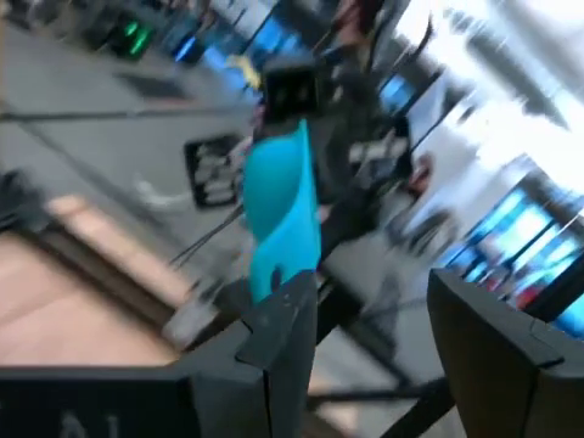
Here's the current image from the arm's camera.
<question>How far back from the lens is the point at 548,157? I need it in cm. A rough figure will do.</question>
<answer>361 cm.</answer>
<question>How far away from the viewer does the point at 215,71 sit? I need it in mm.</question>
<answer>5368 mm.</answer>
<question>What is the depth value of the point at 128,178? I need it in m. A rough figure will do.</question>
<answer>2.91 m.</answer>
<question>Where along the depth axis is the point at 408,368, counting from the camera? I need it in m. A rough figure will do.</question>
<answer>1.02 m.</answer>
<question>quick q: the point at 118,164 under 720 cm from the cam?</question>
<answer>Yes.</answer>
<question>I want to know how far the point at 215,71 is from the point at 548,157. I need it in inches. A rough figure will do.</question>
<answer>163 in.</answer>
